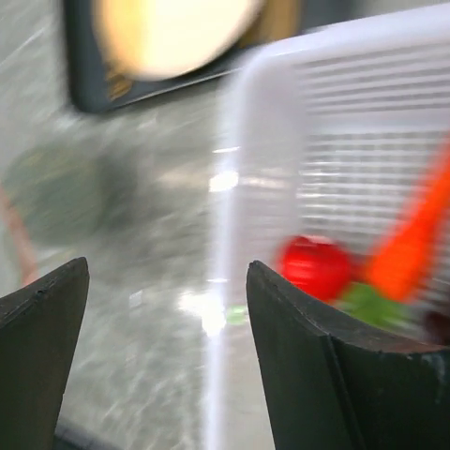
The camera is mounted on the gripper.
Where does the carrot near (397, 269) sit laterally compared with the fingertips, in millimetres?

Just about 169 millimetres to the right.

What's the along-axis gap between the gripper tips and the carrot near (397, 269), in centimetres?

Around 6.8 centimetres forward.

